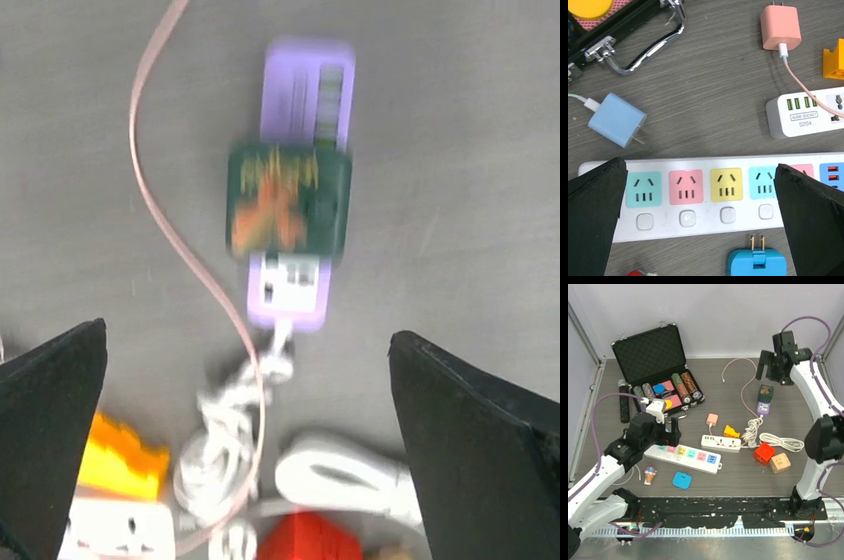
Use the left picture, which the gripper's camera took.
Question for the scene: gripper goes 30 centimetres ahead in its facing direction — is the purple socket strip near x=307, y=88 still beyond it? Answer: no
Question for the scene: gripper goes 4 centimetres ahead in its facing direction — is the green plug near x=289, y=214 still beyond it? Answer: yes
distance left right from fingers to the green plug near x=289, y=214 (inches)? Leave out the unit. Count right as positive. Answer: 0.7
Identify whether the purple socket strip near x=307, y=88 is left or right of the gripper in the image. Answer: right
